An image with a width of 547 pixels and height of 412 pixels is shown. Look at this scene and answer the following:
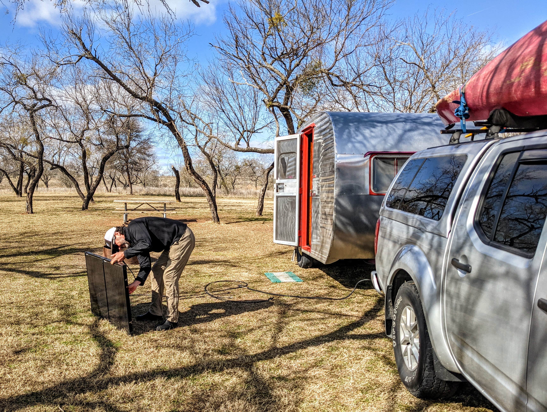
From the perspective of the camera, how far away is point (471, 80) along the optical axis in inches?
145

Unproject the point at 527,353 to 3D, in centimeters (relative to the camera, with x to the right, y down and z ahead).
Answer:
(116, 67, 196)

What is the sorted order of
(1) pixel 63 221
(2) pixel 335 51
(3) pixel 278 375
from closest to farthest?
(3) pixel 278 375 → (2) pixel 335 51 → (1) pixel 63 221

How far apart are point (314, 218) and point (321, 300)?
149 centimetres

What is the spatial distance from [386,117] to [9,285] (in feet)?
22.1

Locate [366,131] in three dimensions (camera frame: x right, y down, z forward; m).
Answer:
(1.41, -1.13, 6.52)

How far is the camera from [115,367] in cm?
405

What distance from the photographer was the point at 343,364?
13.5 feet

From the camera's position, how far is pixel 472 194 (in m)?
2.82

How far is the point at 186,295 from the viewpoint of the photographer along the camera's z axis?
650 centimetres

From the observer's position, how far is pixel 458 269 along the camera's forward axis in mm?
2660

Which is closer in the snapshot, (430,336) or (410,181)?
(430,336)

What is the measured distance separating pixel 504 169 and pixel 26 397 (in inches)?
156

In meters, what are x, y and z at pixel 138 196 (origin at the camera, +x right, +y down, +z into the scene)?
(-12.64, -0.88, 40.25)

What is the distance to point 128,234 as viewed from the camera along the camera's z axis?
4.71 m

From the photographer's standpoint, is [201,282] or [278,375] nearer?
[278,375]

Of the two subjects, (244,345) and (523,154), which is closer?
(523,154)

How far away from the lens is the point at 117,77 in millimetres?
15914

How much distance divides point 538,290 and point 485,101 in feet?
6.50

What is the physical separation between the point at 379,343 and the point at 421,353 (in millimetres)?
1559

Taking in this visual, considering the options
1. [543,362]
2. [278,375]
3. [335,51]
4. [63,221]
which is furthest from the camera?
[63,221]

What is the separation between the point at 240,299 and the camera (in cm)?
634

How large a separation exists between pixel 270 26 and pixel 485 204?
41.4 feet
